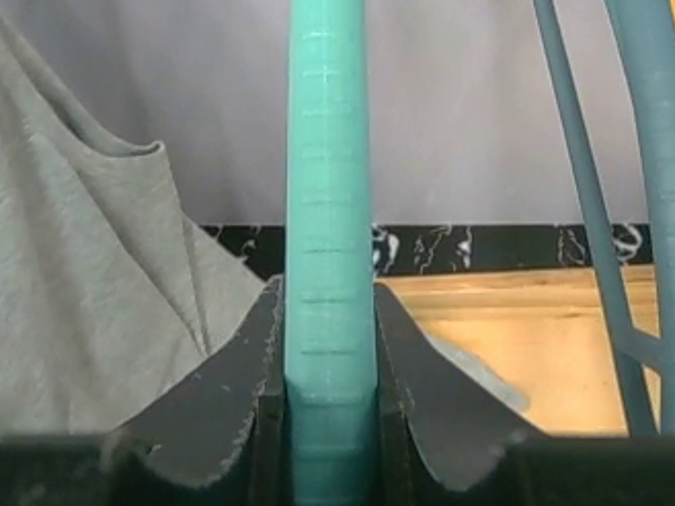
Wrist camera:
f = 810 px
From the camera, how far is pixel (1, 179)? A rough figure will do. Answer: From where the picture was taken, pixel (1, 179) is about 0.37 m away.
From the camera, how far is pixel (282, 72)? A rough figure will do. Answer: From where the picture was taken, pixel (282, 72) is about 0.59 m away.
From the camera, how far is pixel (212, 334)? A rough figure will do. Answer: From where the picture was taken, pixel (212, 334) is about 0.59 m away.
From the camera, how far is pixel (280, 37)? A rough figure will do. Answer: From where the picture was taken, pixel (280, 37) is about 0.56 m away.
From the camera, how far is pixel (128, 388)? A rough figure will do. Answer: From where the picture was taken, pixel (128, 388) is about 0.51 m away.
